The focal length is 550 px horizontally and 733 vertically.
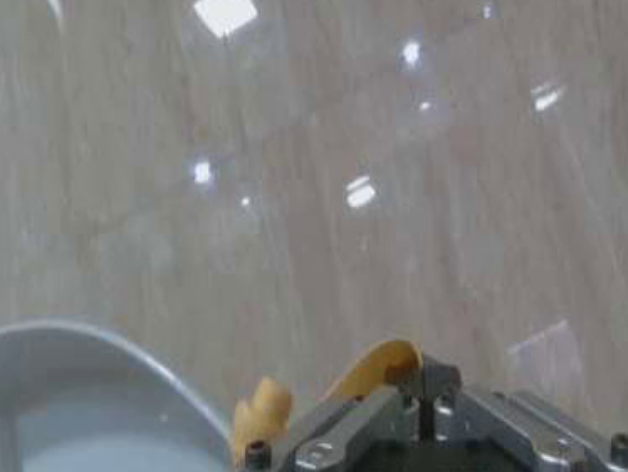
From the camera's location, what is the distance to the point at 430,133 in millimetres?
687

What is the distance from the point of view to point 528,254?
63.6 cm

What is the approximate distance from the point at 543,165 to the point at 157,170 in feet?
1.702

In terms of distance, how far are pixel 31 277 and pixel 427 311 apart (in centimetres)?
55.6

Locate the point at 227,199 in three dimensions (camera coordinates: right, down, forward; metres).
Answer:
(-0.112, -0.038, 0.754)

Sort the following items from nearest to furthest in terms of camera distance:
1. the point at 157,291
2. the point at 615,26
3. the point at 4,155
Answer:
the point at 615,26 < the point at 157,291 < the point at 4,155

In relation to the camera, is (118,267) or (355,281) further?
(118,267)

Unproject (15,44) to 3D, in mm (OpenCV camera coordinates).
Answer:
(-443, -218, 891)

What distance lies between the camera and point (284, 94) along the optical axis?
0.746 metres

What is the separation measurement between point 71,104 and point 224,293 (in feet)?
1.065

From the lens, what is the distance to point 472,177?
665 mm

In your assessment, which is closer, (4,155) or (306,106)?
(306,106)

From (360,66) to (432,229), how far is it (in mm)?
193

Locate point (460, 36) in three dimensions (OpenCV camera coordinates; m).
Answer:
(0.193, -0.198, 0.689)

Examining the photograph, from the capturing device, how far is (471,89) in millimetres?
678

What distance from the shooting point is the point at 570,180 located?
63.1cm

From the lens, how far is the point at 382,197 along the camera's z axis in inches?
27.37

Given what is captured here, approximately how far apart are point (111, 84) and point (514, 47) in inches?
22.36

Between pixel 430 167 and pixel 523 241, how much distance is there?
0.136 meters

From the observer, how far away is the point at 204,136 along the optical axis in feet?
2.539

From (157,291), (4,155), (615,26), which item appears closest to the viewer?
(615,26)

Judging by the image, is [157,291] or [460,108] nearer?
[460,108]

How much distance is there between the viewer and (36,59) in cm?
87.6
